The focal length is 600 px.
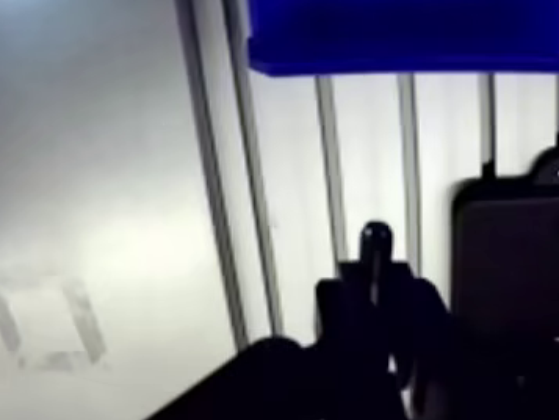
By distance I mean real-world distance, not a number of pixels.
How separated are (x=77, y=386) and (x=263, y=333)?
6.75 inches

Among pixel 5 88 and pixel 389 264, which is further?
pixel 5 88

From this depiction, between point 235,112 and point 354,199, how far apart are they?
0.094m

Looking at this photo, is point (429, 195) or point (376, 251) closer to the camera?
point (376, 251)

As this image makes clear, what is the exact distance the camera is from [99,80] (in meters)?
0.362

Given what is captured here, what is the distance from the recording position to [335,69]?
28.6cm

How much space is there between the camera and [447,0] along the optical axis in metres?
0.322

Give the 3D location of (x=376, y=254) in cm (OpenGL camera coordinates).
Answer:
(2.8, -1.3, -17.3)

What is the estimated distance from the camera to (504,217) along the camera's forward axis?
0.370 m

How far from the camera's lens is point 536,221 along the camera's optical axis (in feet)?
1.207

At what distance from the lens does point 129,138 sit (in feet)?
1.232

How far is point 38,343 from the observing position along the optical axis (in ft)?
1.499

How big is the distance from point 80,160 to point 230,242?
11.6cm

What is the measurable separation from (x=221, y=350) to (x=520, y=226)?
230mm

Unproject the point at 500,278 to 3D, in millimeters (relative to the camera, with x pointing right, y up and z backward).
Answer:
(150, -46, -388)

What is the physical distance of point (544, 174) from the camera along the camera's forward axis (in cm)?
35.2

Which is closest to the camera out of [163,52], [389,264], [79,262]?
[389,264]

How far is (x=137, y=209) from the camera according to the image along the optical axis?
39.5cm

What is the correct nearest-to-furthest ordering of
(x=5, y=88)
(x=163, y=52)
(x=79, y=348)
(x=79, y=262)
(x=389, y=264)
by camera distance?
(x=389, y=264), (x=163, y=52), (x=5, y=88), (x=79, y=262), (x=79, y=348)

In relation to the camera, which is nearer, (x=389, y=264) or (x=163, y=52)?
(x=389, y=264)

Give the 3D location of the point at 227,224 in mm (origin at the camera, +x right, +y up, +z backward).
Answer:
(-35, -10, -405)

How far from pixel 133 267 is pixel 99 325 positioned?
6.4 centimetres
